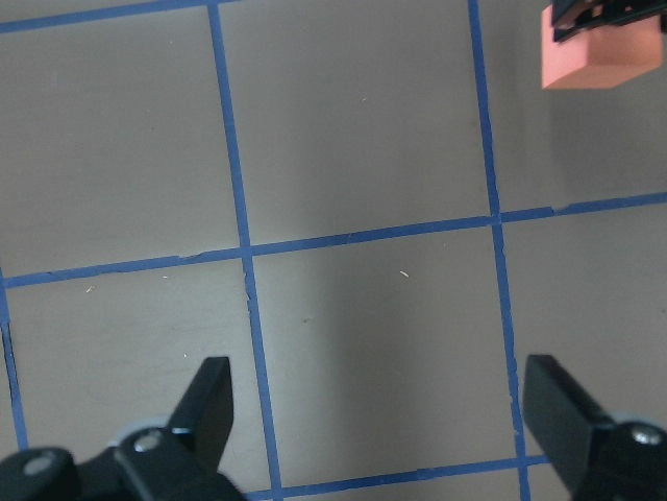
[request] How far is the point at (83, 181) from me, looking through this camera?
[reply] 46.5 cm
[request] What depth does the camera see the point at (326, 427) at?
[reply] 47.5 cm
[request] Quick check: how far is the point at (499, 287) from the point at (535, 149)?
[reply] 13.6 cm
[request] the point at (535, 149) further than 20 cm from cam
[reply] yes
